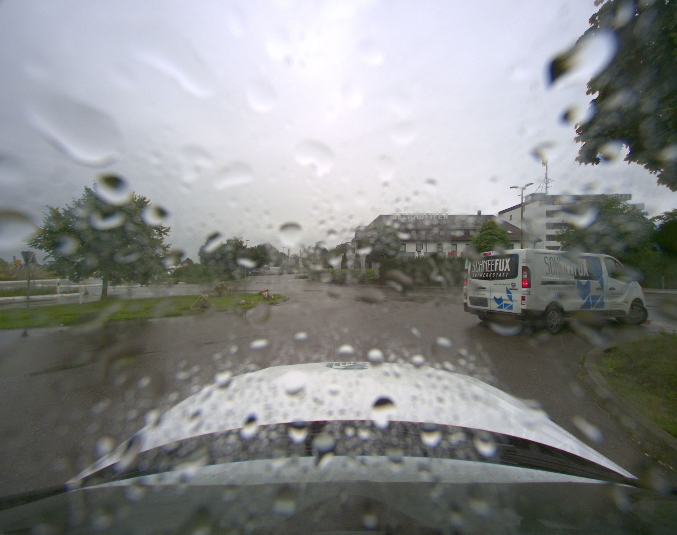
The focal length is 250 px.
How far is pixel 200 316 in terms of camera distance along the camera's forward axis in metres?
9.23

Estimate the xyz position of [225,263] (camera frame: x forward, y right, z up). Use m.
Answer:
(35.92, -16.72, 0.39)

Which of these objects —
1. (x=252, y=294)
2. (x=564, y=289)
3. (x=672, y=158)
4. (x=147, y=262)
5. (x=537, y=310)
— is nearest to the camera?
(x=672, y=158)

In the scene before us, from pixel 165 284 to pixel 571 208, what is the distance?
3274 inches

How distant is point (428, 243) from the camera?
47.1 m

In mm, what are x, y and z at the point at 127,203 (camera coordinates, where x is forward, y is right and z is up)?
(11205, -9544, 2722)

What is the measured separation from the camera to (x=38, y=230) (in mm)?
10273

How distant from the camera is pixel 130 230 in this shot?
36.9ft

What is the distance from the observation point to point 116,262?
12115 mm

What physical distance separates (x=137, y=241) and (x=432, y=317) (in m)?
13.2

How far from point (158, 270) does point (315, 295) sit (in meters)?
8.32

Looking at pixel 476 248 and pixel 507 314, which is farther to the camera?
pixel 476 248

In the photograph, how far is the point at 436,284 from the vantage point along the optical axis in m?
25.0

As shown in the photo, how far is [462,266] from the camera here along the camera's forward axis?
23.5 feet

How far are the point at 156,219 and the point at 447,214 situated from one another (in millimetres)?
48619

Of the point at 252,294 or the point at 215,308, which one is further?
the point at 252,294

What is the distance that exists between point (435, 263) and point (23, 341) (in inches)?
1001

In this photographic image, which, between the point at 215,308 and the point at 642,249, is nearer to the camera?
the point at 215,308

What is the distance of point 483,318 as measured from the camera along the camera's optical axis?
275 inches

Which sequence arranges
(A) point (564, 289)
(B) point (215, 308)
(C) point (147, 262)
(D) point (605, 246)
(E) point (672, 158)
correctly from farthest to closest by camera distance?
1. (D) point (605, 246)
2. (C) point (147, 262)
3. (B) point (215, 308)
4. (A) point (564, 289)
5. (E) point (672, 158)

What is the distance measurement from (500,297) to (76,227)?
15375 mm

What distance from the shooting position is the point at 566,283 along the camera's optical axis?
6057mm

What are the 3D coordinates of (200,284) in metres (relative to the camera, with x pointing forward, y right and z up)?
(32.54, -18.31, -2.31)
